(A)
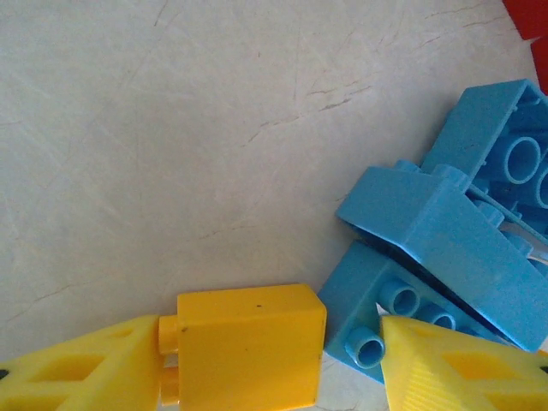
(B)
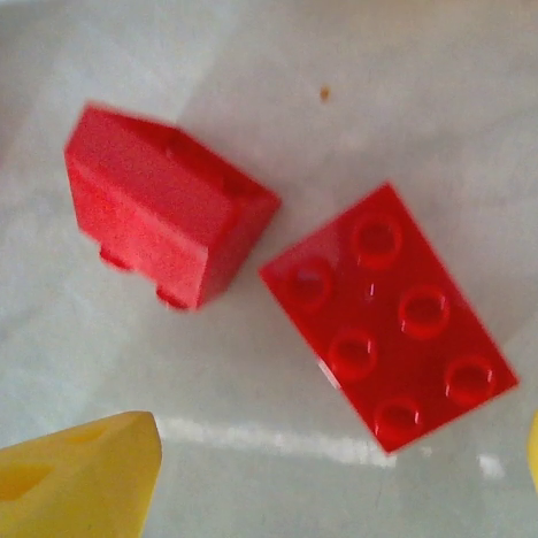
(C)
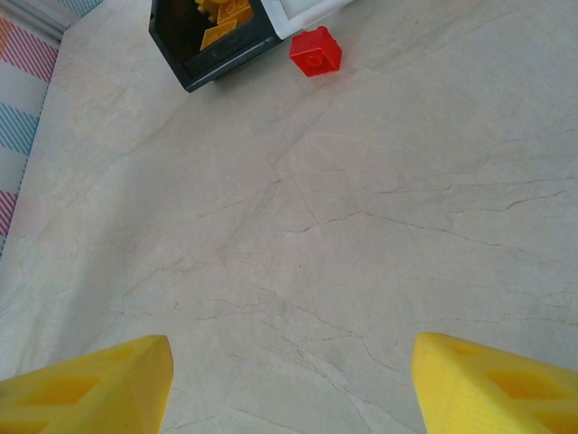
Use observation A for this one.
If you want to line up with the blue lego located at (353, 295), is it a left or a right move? right
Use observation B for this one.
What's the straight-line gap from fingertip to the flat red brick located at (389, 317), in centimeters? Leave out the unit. 2.7
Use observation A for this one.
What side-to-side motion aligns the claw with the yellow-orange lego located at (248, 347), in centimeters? left by 0.6
